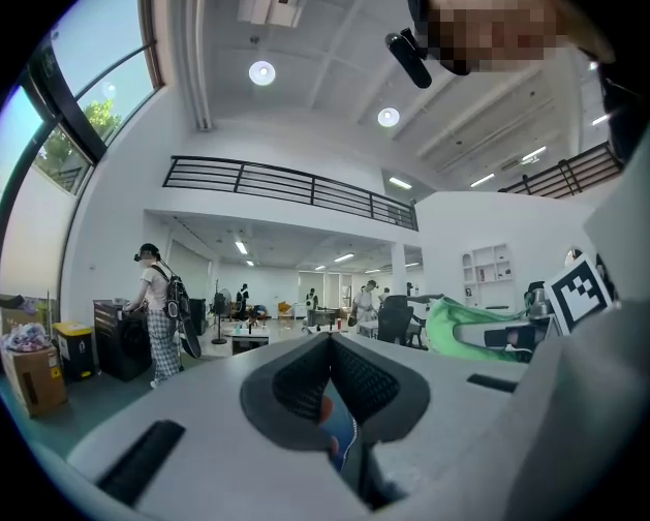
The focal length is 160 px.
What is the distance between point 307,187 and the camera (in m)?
3.043

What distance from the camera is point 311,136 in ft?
10.583

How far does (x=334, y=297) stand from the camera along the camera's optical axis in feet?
22.688

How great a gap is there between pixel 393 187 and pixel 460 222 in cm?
335.4

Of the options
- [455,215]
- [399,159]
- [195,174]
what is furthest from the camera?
[399,159]

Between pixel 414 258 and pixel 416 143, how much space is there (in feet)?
13.903

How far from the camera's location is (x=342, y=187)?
3.388 meters

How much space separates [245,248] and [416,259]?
5805 millimetres

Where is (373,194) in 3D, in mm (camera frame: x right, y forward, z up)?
(1216, 3634, 1642)

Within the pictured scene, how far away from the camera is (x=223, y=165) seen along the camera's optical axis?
2461mm

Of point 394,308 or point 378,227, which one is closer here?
point 394,308

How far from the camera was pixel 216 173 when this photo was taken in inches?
94.22

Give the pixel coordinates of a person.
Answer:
(157,307)

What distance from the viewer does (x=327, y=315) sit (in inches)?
207.77

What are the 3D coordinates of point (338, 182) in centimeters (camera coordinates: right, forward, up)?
(30.3, 328.2, 176.0)

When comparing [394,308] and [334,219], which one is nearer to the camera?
[394,308]

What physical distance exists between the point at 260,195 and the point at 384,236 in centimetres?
270.5

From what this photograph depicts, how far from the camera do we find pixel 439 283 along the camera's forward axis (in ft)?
10.126
